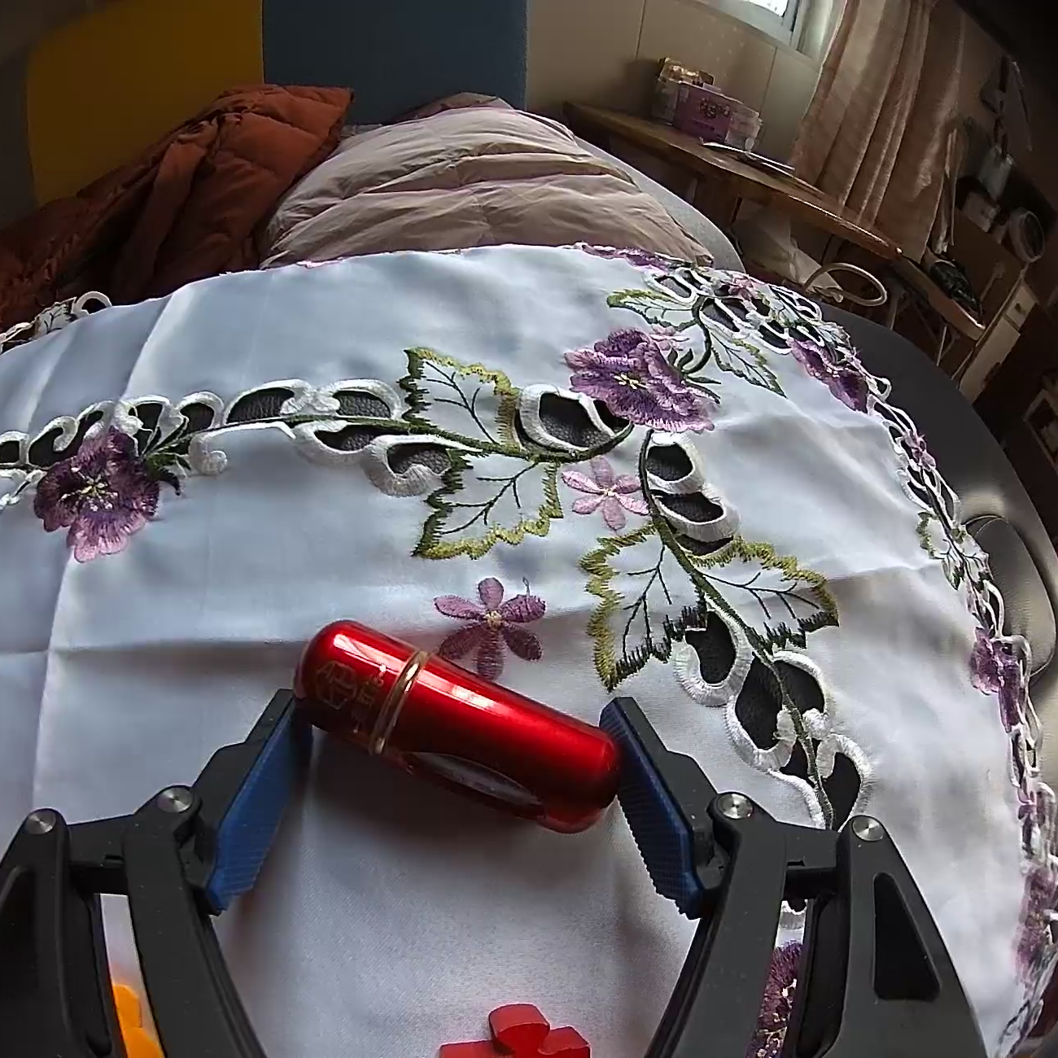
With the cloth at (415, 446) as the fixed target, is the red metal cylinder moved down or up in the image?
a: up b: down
a
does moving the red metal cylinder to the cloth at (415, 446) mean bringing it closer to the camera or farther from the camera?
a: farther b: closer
a
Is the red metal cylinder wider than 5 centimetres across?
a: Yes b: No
b
